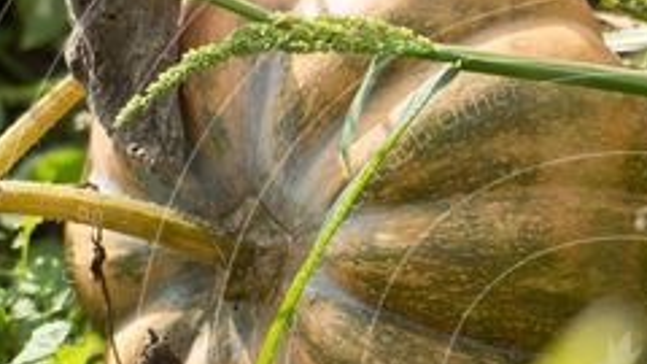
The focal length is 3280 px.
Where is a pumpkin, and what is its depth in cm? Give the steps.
Location: (419, 225)
Edges: (111, 343), (607, 63)
Size in pixels = sqrt((607 - 111)^2 + (343 - 63)^2) = 570 px
Actual size: about 20.1 cm
Distance = focal length * actual size / size in pixels = 3280 * 20.1 / 570 = 115.7 cm
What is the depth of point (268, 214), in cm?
116.9
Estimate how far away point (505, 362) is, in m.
1.157
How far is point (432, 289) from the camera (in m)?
1.140
